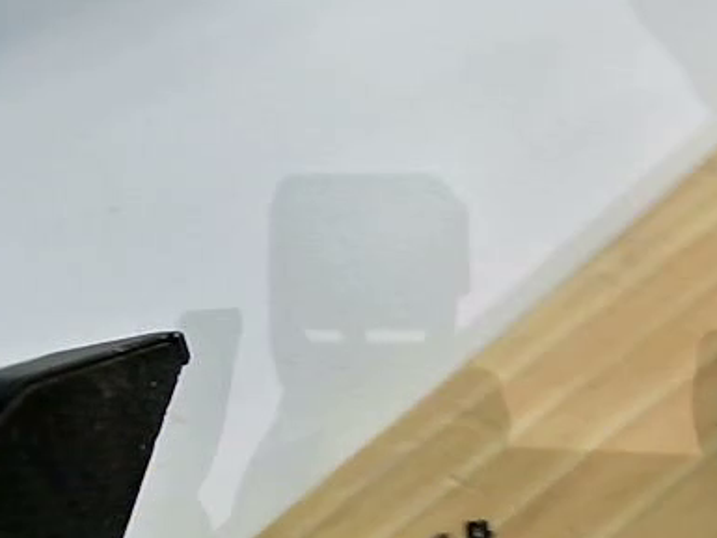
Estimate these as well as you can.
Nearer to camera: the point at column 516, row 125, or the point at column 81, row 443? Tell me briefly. The point at column 81, row 443.
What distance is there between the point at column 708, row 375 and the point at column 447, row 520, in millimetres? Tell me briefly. Around 52 mm.
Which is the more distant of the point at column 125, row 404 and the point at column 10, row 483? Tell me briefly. The point at column 125, row 404.
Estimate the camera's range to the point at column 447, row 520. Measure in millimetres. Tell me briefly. The depth is 94 mm.
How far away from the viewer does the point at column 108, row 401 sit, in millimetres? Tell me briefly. Maybe 85 mm.
